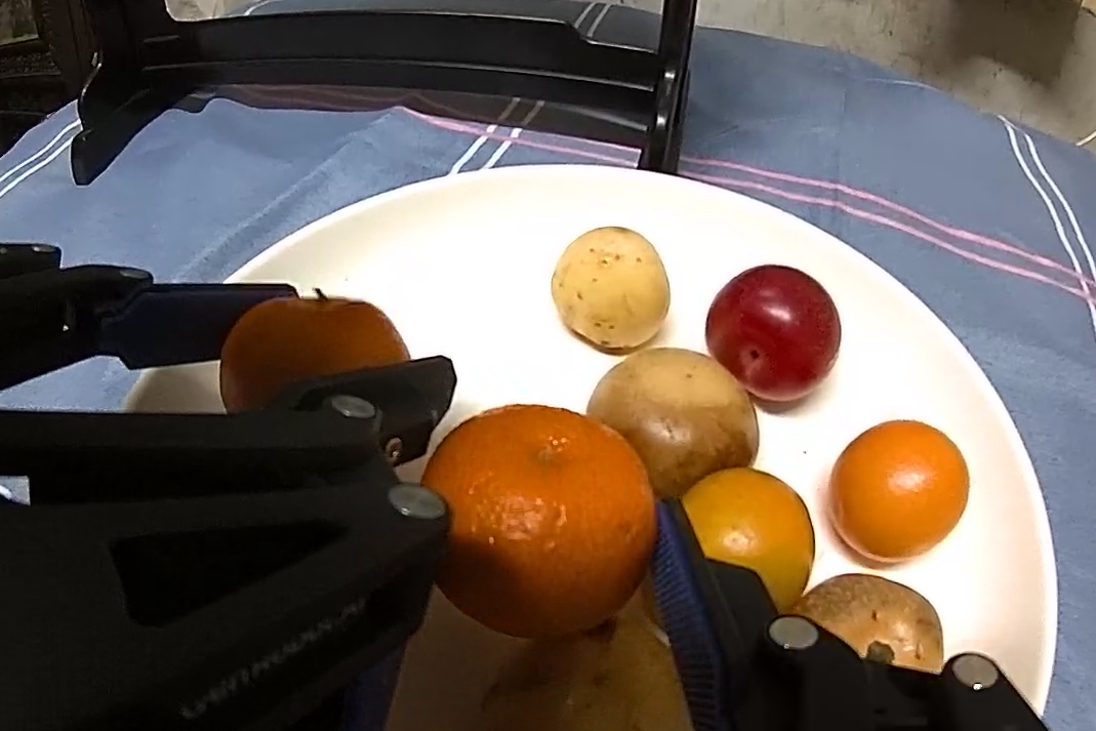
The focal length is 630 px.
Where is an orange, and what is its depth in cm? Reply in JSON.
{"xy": [546, 493], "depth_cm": 10.1}
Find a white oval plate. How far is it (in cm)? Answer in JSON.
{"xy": [455, 257], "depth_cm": 21.9}
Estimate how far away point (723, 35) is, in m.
0.399
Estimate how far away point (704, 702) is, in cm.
7.2
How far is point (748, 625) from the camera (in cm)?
7.7
